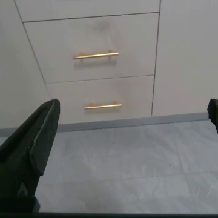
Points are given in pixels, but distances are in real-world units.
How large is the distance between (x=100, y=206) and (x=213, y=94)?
0.677 meters

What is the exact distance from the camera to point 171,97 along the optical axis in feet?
2.894

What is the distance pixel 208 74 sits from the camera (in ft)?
2.617

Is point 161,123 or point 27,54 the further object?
point 161,123

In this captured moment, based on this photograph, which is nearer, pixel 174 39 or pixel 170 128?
pixel 174 39

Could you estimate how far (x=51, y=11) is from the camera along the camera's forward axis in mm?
602

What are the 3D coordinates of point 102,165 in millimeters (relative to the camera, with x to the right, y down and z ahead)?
(-29, 239, 841)

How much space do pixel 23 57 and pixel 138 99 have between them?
485 millimetres

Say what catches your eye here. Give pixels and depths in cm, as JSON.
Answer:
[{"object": "drawers", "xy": [94, 57], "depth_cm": 72.1}]

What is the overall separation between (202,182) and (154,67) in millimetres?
494

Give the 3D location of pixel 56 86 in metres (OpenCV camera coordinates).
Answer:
(-0.211, -0.091, 0.803)

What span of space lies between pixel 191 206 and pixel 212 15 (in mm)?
681

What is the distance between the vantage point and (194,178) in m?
0.774

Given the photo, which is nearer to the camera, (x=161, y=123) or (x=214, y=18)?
(x=214, y=18)

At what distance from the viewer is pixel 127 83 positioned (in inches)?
32.00

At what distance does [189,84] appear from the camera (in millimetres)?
833

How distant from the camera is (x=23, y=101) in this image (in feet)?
2.806

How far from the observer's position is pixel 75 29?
64.4 cm
